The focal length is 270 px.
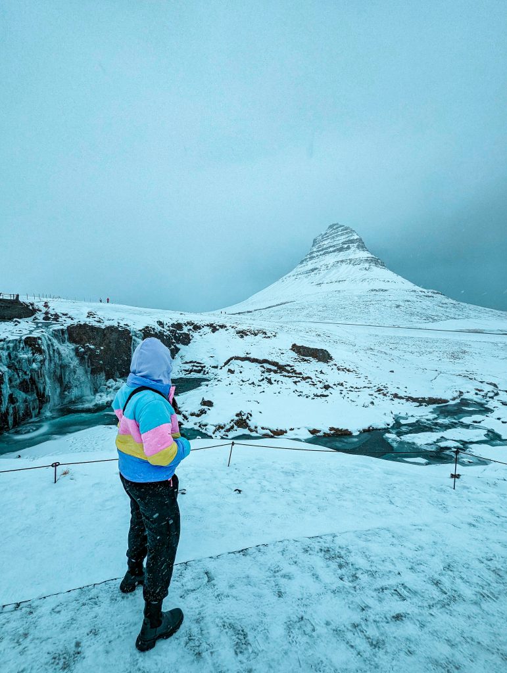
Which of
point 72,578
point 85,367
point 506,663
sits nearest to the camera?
point 506,663

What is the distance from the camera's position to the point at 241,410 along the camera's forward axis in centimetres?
1346

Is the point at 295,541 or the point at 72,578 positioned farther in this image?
the point at 295,541

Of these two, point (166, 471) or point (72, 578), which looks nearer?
point (166, 471)

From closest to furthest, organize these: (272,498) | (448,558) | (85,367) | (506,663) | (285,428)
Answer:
1. (506,663)
2. (448,558)
3. (272,498)
4. (285,428)
5. (85,367)

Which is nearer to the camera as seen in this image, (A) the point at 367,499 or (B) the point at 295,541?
(B) the point at 295,541

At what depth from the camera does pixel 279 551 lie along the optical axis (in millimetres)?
3717

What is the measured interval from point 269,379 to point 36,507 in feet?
47.6

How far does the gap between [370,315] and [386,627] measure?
202 ft

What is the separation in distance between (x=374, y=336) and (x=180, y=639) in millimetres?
38521

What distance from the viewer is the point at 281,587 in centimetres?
311

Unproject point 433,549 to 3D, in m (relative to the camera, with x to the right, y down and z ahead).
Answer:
(2.60, 3.09, 3.86)

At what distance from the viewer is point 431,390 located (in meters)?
18.5

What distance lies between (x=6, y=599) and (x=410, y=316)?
6847cm

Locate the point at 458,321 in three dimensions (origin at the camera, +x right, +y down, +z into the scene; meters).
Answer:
(44.57, -3.22, 58.06)

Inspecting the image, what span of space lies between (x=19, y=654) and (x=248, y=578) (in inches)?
85.2

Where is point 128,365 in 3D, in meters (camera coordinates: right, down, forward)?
(-8.57, 2.01, 18.28)

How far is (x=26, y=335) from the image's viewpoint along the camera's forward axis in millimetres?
13961

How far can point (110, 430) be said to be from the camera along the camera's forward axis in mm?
11227

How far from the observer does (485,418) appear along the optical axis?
44.7 feet

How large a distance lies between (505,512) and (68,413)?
645 inches

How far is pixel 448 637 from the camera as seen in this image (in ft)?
8.55

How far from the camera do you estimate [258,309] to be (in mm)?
79062
